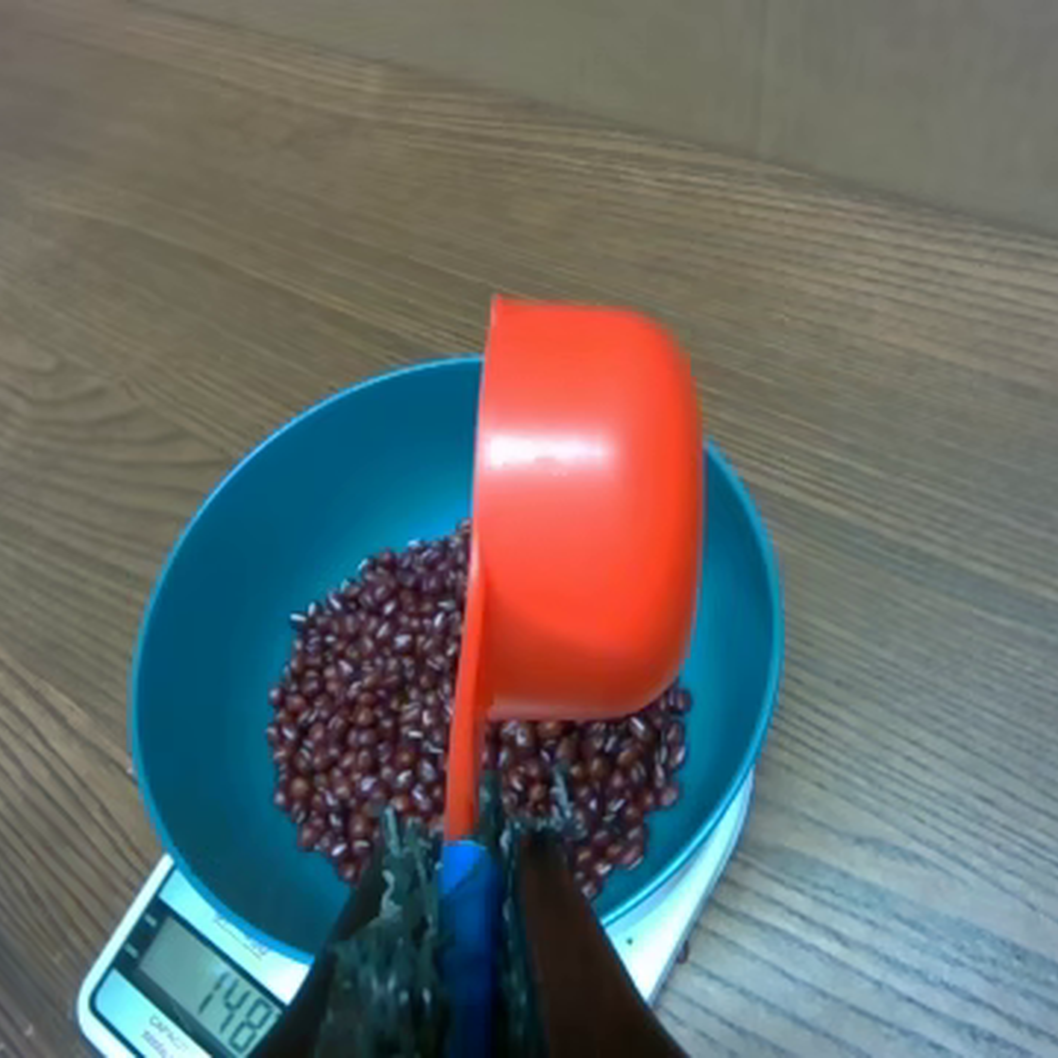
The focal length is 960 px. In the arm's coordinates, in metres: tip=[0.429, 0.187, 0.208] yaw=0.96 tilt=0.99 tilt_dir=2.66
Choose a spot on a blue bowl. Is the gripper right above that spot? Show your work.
Blue bowl: pixel (348, 486)
Where the gripper would land: (639, 1028)
Gap right in the picture ≈ -0.077 m
Gap up in the picture ≈ 0.148 m
Picture right, in the arm's axes = (cos(yaw), sin(yaw)) = (cos(0.96), sin(0.96)) = (0.574, 0.819)
Picture up, in the arm's axes = (-sin(yaw), cos(yaw)) = (-0.819, 0.574)
Move = gap right * picture right + gap up * picture up = -0.077 * (0.574, 0.819) + 0.148 * (-0.819, 0.574) = (-0.165, 0.022) m
Target = tip + move = (0.429, 0.187) + (-0.165, 0.022) = (0.264, 0.209) m
Distance to move = sqrt((-0.165)^2 + 0.022^2) = 0.166 m
Lined up (within 0.02 m)? 0.166 >= 0.02, so no
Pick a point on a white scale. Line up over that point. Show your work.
White scale: pixel (186, 994)
Where the gripper would land: (639, 1028)
Gap right in the picture ≈ -0.136 m
Gap up in the picture ≈ 0.008 m
Picture right, in the arm's axes = (cos(yaw), sin(yaw)) = (cos(0.96), sin(0.96)) = (0.574, 0.819)
Picture up, in the arm's axes = (-sin(yaw), cos(yaw)) = (-0.819, 0.574)
Move = gap right * picture right + gap up * picture up = -0.136 * (0.574, 0.819) + 0.008 * (-0.819, 0.574) = (-0.085, -0.107) m
Target = tip + move = (0.429, 0.187) + (-0.085, -0.107) = (0.344, 0.080) m
Distance to move = sqrt((-0.085)^2 + (-0.107)^2) = 0.137 m
Lined up before the move (within 0.02 m)? 0.137 >= 0.02, so no
